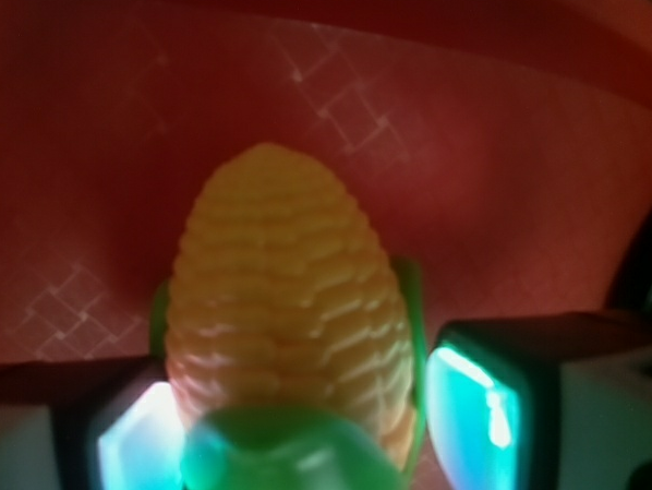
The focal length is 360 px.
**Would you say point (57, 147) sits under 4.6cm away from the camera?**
No

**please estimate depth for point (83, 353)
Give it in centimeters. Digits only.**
8

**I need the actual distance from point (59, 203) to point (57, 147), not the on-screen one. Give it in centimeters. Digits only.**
1

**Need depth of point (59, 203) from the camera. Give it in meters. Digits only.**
0.07

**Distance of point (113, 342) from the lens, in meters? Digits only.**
0.08

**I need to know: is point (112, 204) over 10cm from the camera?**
No

